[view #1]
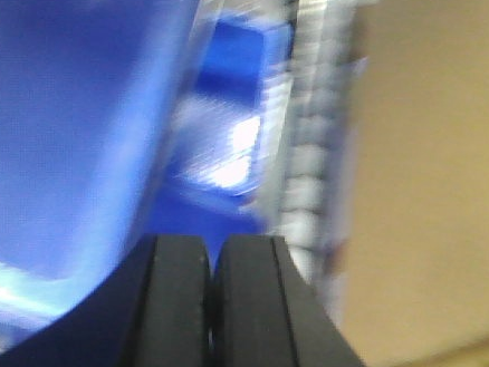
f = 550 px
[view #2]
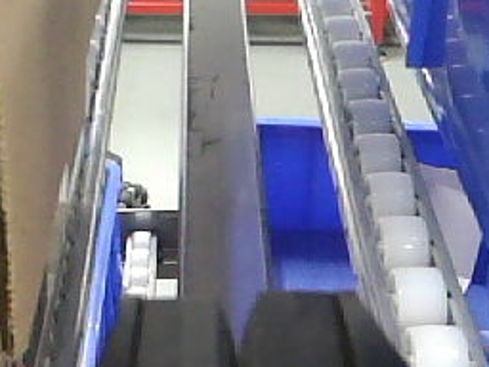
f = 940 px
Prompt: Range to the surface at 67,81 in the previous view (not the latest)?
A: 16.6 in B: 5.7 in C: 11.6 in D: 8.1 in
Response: A

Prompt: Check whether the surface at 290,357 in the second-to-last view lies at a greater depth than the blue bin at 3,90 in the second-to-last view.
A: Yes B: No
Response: B

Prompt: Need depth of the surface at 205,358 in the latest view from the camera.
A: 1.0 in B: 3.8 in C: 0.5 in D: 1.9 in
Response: B

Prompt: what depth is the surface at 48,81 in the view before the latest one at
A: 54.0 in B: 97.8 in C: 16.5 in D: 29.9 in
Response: C

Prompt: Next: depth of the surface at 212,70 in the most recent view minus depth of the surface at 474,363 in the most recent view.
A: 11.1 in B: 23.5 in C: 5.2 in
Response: C

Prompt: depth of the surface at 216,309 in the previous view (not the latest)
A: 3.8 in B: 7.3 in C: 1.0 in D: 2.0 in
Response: A

